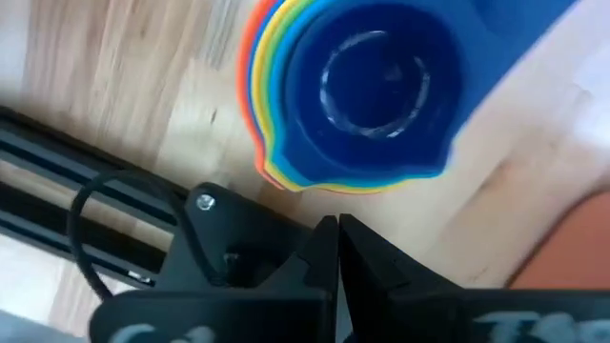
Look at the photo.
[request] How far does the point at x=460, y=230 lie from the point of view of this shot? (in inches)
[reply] roughly 7.4 in
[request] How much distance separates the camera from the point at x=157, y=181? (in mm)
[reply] roughly 173 mm
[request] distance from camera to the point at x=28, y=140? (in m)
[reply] roughly 0.159 m
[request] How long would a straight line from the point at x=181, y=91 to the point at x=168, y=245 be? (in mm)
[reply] roughly 95 mm
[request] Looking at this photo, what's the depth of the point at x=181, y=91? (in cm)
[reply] roughly 16.1 cm
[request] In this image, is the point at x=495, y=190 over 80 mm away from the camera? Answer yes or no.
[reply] yes
